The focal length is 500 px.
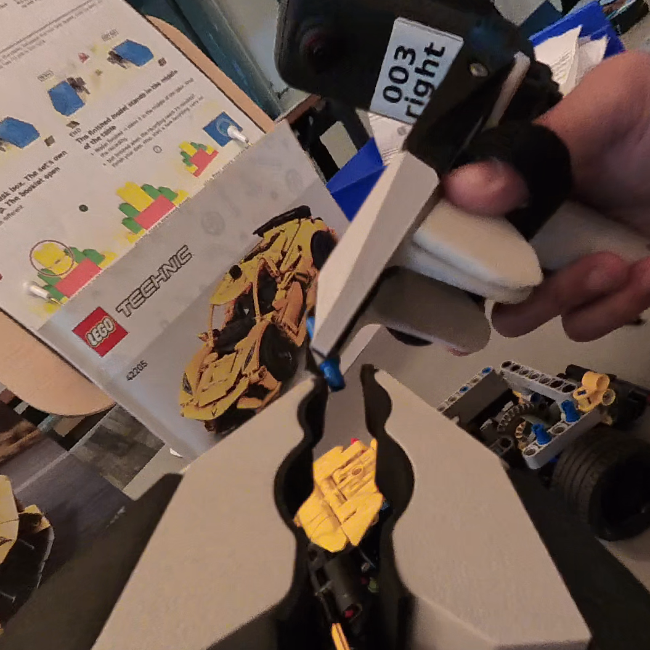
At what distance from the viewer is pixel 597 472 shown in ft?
0.584

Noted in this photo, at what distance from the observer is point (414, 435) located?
102 mm

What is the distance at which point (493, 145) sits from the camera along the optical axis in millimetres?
164

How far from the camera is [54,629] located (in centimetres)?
6.2

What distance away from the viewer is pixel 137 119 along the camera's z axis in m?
0.487

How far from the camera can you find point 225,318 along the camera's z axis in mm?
411

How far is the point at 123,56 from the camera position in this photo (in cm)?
50.6

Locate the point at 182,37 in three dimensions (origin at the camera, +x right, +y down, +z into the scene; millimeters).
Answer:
(-129, -255, 537)

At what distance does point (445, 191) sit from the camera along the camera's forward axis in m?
0.164

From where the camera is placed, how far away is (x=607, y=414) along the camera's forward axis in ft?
0.716
